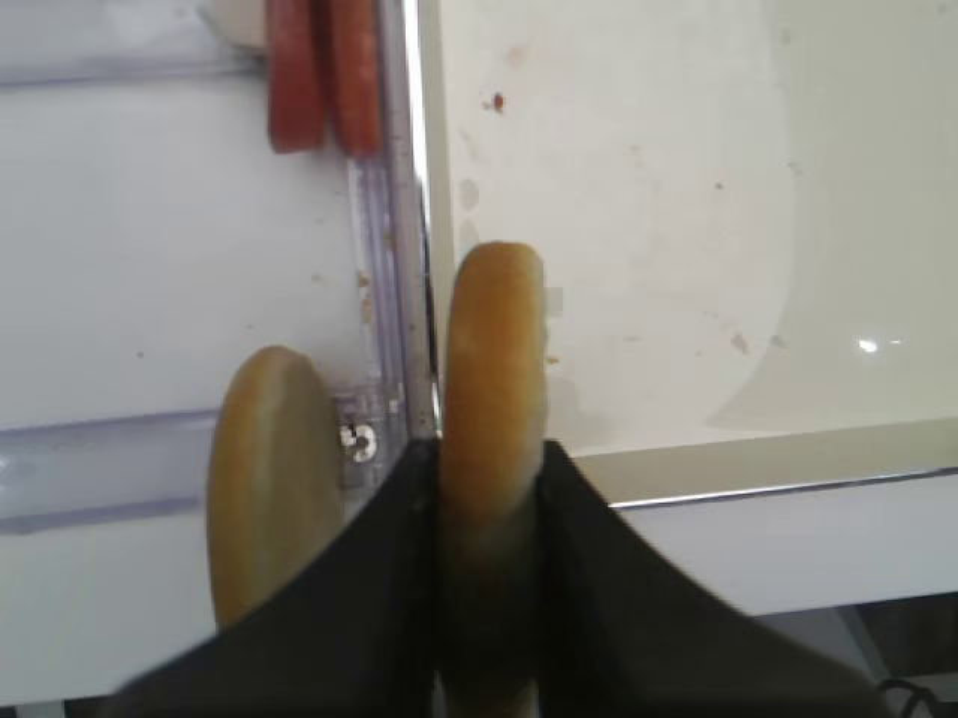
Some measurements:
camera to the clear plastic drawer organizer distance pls about 23.6 centimeters
